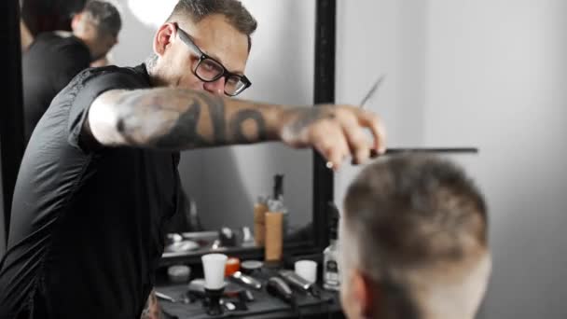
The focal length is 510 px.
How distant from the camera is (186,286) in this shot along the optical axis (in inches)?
70.3

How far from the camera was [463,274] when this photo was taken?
735 millimetres

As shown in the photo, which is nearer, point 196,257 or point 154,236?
point 154,236

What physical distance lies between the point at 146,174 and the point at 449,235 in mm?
729

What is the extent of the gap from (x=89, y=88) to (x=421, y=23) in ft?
4.73

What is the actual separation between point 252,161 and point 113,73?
3.79ft

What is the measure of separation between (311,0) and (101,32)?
78 cm

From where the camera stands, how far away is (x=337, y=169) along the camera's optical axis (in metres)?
0.66

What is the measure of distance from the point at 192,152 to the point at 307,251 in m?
0.61

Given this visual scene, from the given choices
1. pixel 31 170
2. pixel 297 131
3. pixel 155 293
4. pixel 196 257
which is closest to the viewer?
pixel 297 131

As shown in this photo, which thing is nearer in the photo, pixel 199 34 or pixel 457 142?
pixel 199 34

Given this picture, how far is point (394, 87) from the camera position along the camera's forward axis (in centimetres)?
199

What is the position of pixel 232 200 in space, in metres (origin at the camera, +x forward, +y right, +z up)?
(2.02, -0.20, -0.16)

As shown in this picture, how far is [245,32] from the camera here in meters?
1.20

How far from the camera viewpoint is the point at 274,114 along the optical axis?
2.32ft

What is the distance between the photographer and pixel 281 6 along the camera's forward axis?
6.43 ft

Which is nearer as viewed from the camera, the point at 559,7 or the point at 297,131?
the point at 297,131

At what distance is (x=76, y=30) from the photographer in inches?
68.2

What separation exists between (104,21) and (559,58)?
150 centimetres

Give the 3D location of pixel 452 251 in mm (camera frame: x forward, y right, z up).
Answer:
(715, 238, -129)

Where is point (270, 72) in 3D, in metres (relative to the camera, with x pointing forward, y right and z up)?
(1.99, -0.05, 0.34)

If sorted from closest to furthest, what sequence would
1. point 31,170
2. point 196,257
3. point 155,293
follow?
point 31,170, point 155,293, point 196,257

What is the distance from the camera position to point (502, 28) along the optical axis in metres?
1.75
